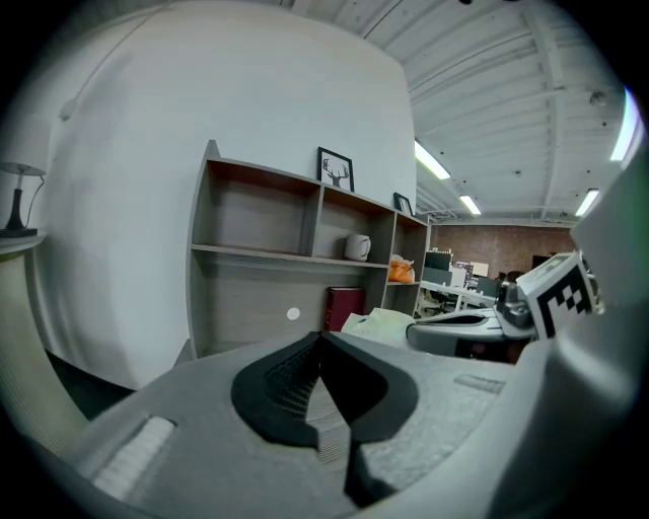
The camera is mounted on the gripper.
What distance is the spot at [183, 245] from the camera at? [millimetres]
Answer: 364 mm
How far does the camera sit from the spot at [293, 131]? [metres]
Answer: 0.465 m
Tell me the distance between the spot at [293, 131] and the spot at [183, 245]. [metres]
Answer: 0.542 m
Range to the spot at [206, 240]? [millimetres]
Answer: 386 mm
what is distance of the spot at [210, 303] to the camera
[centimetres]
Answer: 41.3 cm
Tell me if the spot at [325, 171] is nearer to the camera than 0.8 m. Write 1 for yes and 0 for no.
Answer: 1
